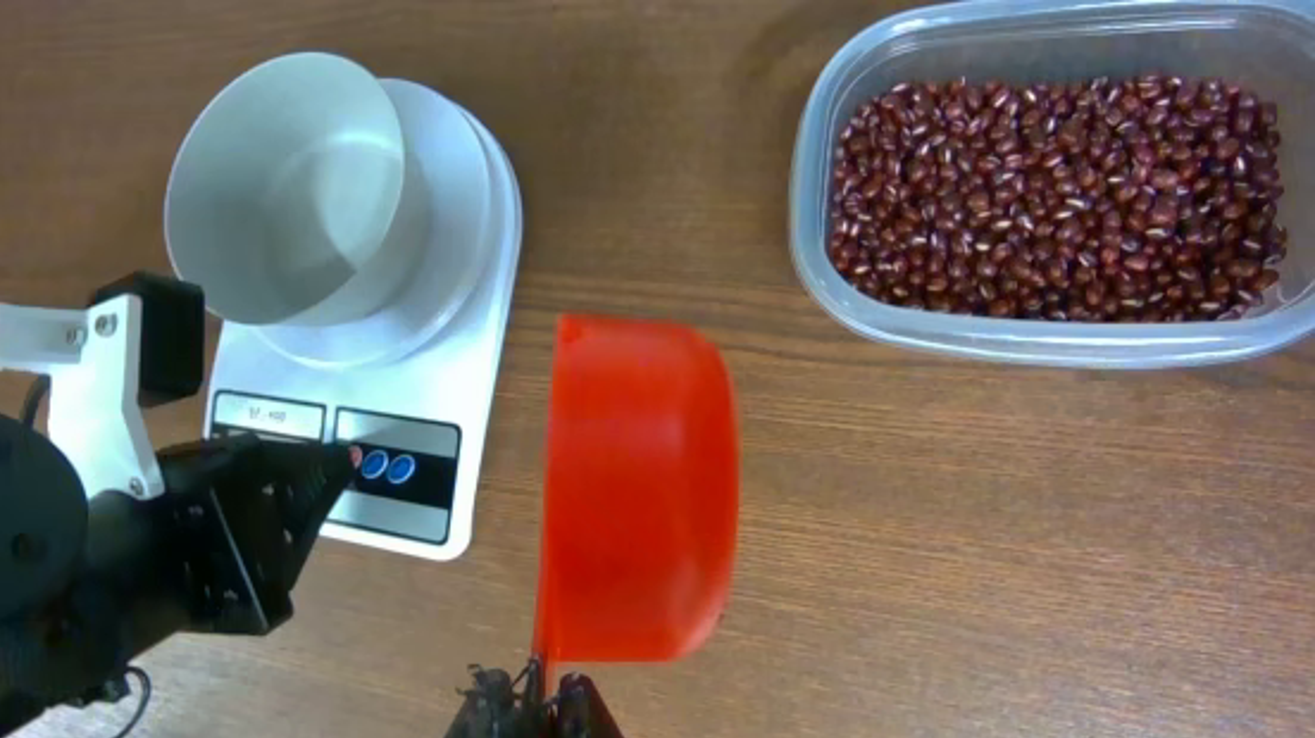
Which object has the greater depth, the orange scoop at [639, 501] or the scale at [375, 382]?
The scale.
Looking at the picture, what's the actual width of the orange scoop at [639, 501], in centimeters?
2.5 cm.
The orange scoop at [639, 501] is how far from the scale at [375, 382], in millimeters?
289 mm.
